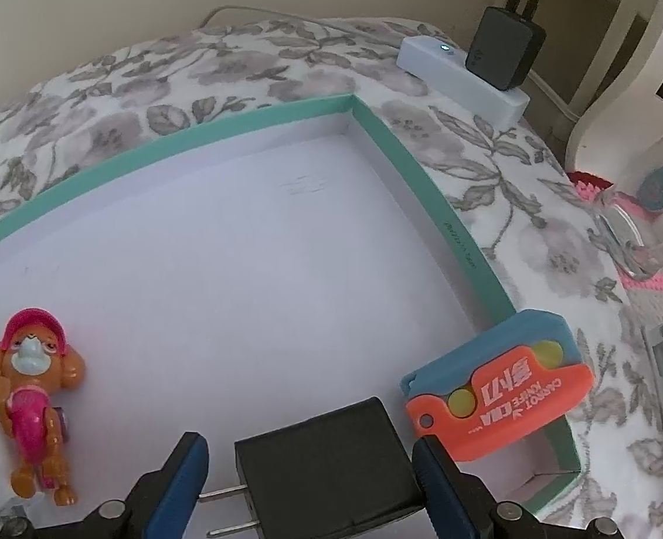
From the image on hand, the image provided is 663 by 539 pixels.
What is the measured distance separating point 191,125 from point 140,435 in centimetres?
19.9

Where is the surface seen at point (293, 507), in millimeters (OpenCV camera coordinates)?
(-10, 65, 83)

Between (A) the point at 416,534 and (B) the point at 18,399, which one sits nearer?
(B) the point at 18,399

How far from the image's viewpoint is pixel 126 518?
5.6 centimetres

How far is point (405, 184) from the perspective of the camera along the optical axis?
0.188 m

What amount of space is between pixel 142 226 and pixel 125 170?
1.39 inches

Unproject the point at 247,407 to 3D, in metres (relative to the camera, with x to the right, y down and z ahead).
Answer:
(-0.034, 0.055, 0.134)

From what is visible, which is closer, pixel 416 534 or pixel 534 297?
pixel 416 534

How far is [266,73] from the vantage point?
0.265m

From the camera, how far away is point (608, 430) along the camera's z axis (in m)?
0.143

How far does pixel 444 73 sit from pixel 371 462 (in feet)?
0.966

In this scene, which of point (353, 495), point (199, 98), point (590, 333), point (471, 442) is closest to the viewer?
point (353, 495)

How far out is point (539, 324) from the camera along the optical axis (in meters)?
0.115

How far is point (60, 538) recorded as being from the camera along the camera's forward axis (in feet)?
0.157

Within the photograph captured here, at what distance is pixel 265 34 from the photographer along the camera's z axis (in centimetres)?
31.4

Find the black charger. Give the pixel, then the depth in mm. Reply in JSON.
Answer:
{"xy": [329, 485], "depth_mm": 89}

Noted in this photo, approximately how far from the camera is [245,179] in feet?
0.643

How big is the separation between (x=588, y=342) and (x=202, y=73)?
343mm
